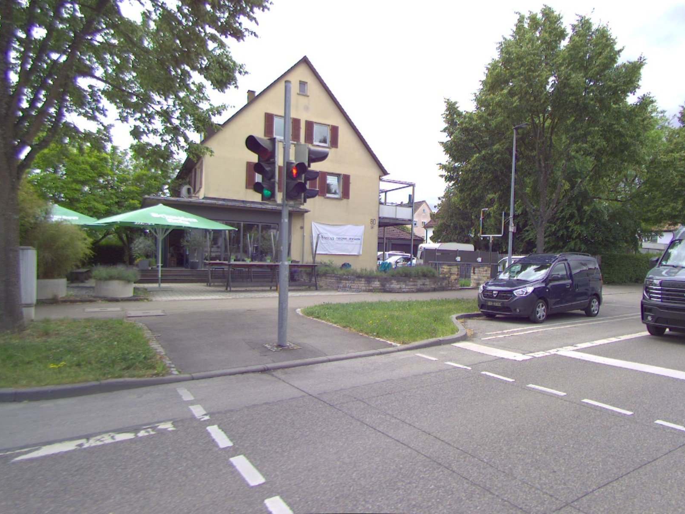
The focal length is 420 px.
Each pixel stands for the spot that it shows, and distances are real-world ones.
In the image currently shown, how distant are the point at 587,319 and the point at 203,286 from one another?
12957 millimetres

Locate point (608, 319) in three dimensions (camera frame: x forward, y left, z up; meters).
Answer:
(10.88, -7.04, -1.60)

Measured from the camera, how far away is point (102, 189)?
883 inches

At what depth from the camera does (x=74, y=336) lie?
701 centimetres

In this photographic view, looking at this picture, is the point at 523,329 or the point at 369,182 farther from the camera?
the point at 369,182

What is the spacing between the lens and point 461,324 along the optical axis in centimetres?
1010

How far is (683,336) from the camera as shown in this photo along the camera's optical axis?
8.50 m

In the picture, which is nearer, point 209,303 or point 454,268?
point 209,303

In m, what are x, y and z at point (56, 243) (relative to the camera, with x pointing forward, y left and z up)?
(11.24, 7.41, 0.33)

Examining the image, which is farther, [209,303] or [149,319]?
[209,303]

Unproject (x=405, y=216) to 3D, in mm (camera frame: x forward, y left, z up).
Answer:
(26958, -4060, 2517)

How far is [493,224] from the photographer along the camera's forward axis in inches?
1381

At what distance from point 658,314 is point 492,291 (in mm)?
3616

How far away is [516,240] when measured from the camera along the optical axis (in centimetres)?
3468

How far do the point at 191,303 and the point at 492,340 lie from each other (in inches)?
301

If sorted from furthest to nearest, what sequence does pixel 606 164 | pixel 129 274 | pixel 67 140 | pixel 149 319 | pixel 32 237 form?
1. pixel 606 164
2. pixel 129 274
3. pixel 32 237
4. pixel 67 140
5. pixel 149 319

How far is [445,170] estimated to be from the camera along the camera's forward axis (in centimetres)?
1714

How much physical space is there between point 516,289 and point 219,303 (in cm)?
797

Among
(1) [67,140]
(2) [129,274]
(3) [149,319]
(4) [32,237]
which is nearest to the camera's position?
(3) [149,319]

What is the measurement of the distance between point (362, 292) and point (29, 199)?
10.2m

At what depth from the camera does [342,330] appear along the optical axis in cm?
840

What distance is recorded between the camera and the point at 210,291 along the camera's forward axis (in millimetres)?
14539

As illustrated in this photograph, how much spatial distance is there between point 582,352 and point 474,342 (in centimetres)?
177
